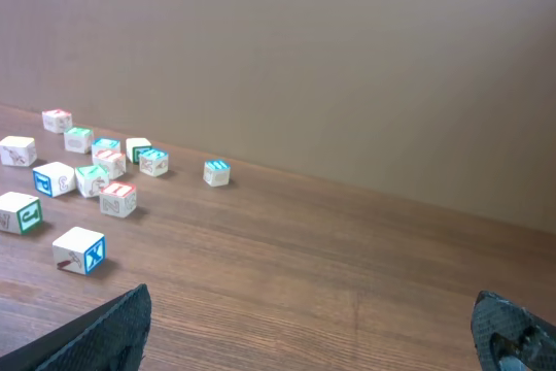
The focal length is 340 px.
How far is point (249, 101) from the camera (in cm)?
59.5
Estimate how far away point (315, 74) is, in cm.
57.0
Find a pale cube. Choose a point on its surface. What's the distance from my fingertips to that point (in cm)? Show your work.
Where the fingertips would meet: at (311, 307), depth ≈ 9.5 cm
Pale cube: at (80, 246), depth ≈ 30.5 cm
Ahead = object depth - fingertip depth = 30.5 - 9.5 = 21.0 cm
Right of the fingertips ≈ -21.2 cm
Down from the fingertips ≈ 2.3 cm
Straight-line distance = √(ahead² + right² + down²) = √(21.0² + (-21.2)² + 2.3²) = 29.9 cm
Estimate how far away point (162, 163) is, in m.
0.513
